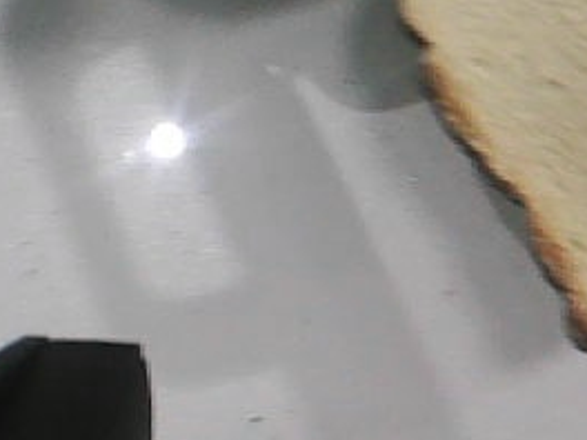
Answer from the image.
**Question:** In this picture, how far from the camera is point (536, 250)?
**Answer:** around 10.7 inches

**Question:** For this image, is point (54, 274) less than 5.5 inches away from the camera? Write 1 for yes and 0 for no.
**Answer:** 0

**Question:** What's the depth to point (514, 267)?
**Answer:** around 12.3 inches

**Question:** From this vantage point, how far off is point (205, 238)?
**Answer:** around 13.3 inches

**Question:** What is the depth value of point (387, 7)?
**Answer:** around 13.9 inches

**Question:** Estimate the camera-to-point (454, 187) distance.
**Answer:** around 12.9 inches

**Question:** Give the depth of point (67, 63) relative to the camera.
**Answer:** around 14.6 inches

